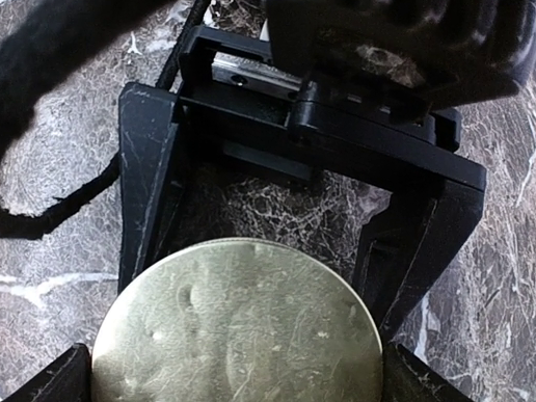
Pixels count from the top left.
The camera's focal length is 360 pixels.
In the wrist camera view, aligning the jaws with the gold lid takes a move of 0.1cm to the right and 1.4cm up.
